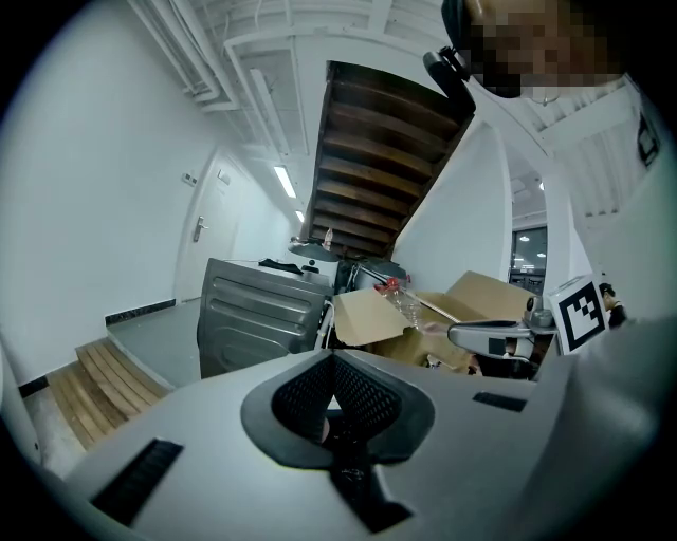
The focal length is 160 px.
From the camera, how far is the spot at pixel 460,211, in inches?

46.6 inches.

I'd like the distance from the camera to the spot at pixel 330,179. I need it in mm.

1785 millimetres.

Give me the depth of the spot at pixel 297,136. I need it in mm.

1712 millimetres.

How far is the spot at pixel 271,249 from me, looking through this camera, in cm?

439.2 centimetres.

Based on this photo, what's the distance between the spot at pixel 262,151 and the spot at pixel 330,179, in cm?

140.6 centimetres.

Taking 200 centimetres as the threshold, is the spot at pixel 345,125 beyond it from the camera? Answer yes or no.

No.

